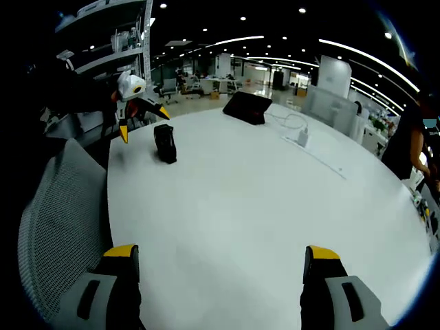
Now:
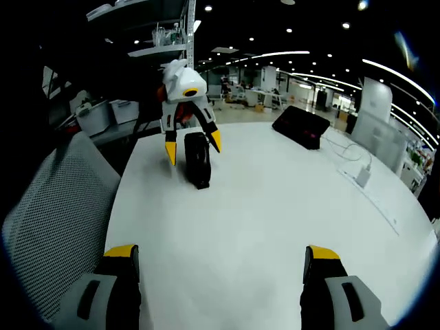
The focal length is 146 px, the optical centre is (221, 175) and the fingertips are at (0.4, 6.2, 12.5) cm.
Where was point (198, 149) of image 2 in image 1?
[163, 136]
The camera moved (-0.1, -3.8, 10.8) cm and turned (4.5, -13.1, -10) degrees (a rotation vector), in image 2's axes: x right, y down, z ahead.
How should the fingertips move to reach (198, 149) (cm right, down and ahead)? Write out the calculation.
Same point in image 1: (163, 136)
Lens distortion: small
With the camera's turn undone = (163, 136) rotated by (-4.5, 13.1, 10) degrees = (206, 144)
Parallax in x = 206 - 198 = 8 px, too small to triangulate
Depth ≈ 26.4 cm
Right of the camera ≈ -4.3 cm
Down from the camera ≈ -4.8 cm
Offset = (right, down, depth) - fingertips = (-4.3, -4.8, 26.4) - (0.4, 6.2, 12.5) = (-4.7, -11.0, 13.9) cm
Between the fingers? no
